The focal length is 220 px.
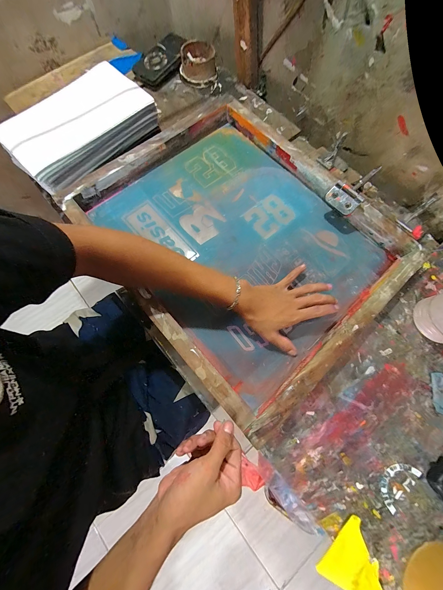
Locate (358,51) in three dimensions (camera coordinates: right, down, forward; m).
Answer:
(0.253, -0.448, 0.413)

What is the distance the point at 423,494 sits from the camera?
13.21 inches

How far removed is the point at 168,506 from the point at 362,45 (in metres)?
0.758

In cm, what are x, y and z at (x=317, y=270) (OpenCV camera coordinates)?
(18.6, -4.8, 43.5)

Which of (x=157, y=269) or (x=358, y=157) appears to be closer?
(x=157, y=269)

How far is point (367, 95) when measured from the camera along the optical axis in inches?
17.52

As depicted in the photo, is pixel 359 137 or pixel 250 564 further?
pixel 250 564

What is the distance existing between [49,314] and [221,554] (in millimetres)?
1071

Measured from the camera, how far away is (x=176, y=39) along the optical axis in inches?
22.69

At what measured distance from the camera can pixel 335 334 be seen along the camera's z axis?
1.190 ft

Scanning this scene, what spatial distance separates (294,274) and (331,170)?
0.248m

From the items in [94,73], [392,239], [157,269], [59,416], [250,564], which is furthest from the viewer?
[250,564]

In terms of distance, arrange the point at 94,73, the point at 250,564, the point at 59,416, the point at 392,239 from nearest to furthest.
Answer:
the point at 59,416
the point at 392,239
the point at 94,73
the point at 250,564

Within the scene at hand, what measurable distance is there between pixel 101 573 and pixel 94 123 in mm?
708

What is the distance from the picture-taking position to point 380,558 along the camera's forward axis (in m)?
0.313

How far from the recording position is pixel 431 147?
421 millimetres

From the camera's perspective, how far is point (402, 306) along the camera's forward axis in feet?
1.383

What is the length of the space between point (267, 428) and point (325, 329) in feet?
0.632

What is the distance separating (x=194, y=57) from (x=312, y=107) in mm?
345

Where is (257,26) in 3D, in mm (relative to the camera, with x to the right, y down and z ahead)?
(83, -616, 516)

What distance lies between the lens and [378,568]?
1.012 feet

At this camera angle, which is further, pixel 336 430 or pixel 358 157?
pixel 358 157

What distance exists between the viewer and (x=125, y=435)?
376mm
